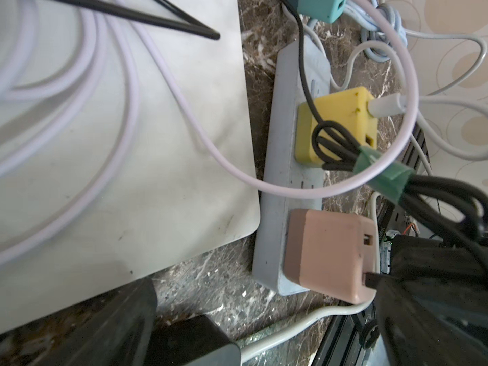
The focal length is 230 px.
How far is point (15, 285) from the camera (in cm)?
7.7
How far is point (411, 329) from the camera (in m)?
0.072
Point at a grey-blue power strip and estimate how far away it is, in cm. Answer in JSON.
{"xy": [288, 171], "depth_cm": 15.6}
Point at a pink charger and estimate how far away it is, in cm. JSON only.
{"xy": [327, 255], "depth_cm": 12.5}
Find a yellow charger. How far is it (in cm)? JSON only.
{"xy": [346, 108], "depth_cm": 13.4}
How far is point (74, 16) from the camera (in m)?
0.092
